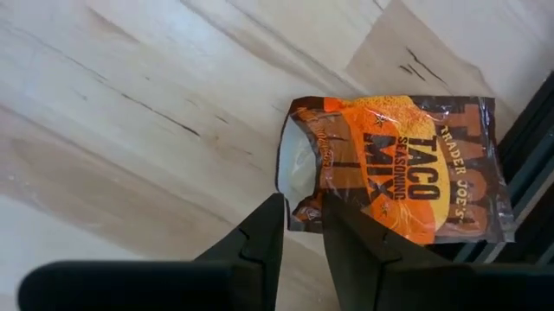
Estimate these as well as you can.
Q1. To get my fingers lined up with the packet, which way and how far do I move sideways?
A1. Right 45 mm.

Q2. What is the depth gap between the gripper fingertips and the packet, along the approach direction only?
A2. About 32 mm.

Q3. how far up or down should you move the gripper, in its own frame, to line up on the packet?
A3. Up 10 mm.

